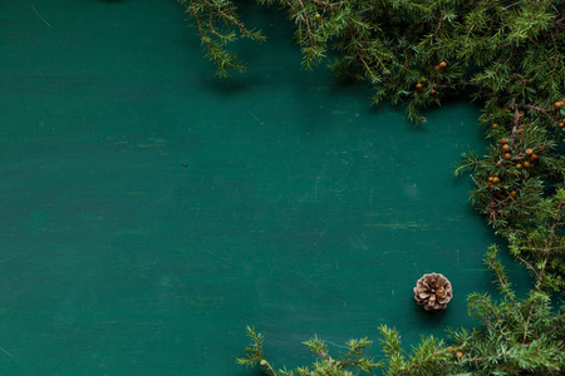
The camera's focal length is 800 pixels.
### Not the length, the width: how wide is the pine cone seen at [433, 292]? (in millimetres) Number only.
40

